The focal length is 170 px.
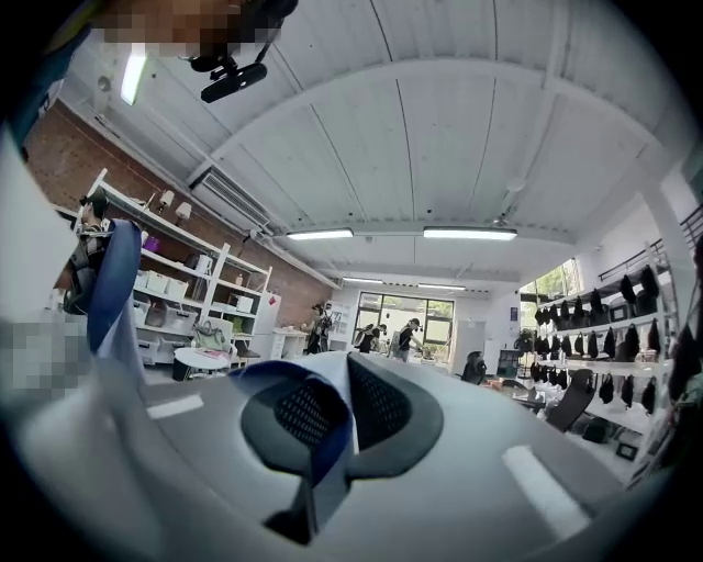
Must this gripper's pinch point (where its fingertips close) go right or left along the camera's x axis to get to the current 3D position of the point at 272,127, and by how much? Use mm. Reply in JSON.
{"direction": "left", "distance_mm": 769}

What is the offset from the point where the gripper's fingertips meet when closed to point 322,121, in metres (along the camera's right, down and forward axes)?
(-0.233, -1.480, 1.112)

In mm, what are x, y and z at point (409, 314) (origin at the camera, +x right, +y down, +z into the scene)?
(2155, 1433, 5601)

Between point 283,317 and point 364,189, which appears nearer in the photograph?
point 364,189

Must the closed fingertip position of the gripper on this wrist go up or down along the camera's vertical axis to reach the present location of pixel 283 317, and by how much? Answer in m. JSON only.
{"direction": "down", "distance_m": 1.221}

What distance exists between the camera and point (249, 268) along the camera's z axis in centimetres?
299.3

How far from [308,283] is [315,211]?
3.332 metres

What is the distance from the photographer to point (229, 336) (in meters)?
2.162

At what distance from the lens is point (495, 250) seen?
98.83 inches

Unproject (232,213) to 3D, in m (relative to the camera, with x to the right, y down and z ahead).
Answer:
(-2.090, -1.094, 2.557)

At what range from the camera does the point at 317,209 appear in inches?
101.69

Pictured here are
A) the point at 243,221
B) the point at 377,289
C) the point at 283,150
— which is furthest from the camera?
the point at 377,289

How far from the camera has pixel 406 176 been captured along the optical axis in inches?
65.59

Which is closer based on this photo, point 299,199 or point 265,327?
point 299,199

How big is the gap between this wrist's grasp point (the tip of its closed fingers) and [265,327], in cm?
372.5

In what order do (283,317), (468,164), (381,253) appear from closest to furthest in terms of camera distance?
1. (468,164)
2. (381,253)
3. (283,317)

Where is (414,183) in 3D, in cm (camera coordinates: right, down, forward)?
(78.0, -106.0, 174.1)

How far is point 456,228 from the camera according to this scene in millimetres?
1785

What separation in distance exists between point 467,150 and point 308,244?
3.621m

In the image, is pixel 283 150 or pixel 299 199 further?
pixel 299 199

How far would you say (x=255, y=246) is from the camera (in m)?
3.570

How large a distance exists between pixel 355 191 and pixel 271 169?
1158mm

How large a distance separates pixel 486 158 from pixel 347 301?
227.18 inches

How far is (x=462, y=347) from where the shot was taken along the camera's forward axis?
432.0 cm

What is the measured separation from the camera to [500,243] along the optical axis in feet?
7.410

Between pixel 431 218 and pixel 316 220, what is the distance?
191.0 cm

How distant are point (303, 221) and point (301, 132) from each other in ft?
5.817
